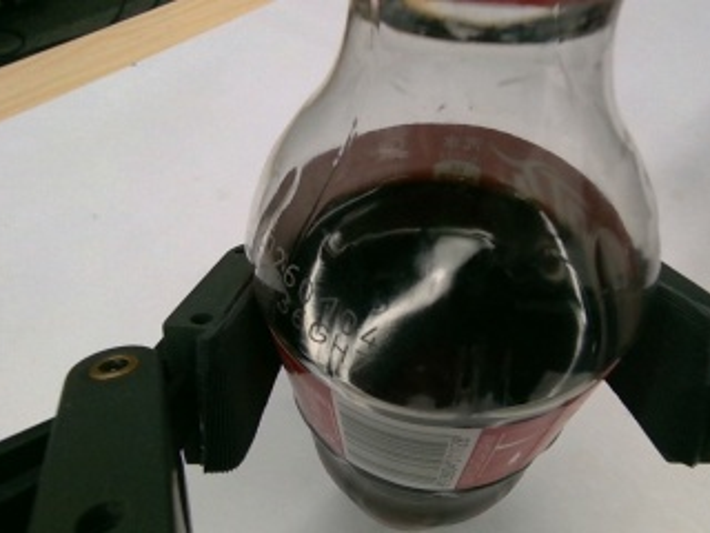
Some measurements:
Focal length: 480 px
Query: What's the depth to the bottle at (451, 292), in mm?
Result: 67
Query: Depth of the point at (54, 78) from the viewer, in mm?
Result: 360
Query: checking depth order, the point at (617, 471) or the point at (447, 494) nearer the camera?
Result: point at (447, 494)
